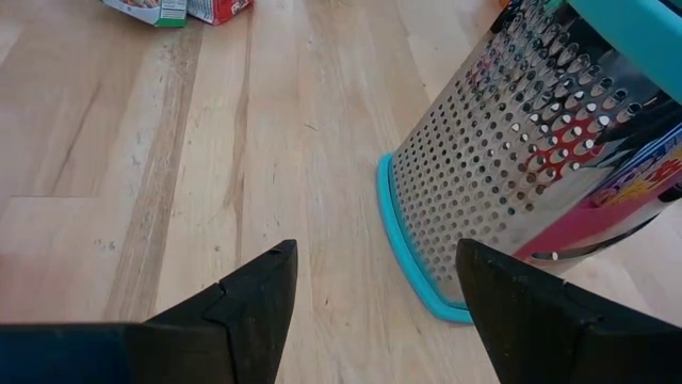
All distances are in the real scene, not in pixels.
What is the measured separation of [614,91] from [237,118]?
0.834 ft

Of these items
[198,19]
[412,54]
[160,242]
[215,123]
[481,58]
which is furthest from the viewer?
[412,54]

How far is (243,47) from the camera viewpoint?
13.68 inches

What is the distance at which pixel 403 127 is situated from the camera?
33.7 centimetres

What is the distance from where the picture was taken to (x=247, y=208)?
248 millimetres

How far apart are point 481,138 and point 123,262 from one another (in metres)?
0.22

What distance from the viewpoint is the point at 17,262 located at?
19.5 cm

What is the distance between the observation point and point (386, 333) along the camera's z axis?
222mm

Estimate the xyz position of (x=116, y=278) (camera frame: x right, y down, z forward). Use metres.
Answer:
(-0.133, 0.050, 0.202)

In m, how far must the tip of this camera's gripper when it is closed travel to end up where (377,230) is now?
0.16

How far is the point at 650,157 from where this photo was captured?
12.8cm

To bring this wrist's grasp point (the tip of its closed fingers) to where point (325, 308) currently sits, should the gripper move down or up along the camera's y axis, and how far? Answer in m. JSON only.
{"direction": "down", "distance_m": 0.055}

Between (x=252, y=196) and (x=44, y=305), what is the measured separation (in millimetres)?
132

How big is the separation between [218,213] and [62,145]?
0.399ft

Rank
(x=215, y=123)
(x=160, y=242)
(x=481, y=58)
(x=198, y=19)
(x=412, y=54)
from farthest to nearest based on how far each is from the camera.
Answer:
(x=412, y=54), (x=198, y=19), (x=215, y=123), (x=160, y=242), (x=481, y=58)

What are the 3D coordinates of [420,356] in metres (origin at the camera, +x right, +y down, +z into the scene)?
(0.050, 0.103, 0.219)

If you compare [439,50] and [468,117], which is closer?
[468,117]

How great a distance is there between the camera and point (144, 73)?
297 mm

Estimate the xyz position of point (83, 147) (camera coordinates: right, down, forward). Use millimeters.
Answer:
(-185, -33, 244)

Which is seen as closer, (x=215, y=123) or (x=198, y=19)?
(x=215, y=123)

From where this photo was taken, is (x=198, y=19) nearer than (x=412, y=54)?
Yes

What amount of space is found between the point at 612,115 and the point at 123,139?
0.966ft

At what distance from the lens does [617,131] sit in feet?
0.42

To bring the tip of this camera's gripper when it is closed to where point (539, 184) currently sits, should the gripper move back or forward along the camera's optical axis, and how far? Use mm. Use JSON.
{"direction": "forward", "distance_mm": 48}

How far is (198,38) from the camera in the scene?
0.34 metres

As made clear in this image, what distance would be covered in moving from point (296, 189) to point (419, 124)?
4.09 inches

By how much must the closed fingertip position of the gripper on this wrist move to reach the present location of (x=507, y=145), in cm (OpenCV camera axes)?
(7.3, -4.3, 6.3)
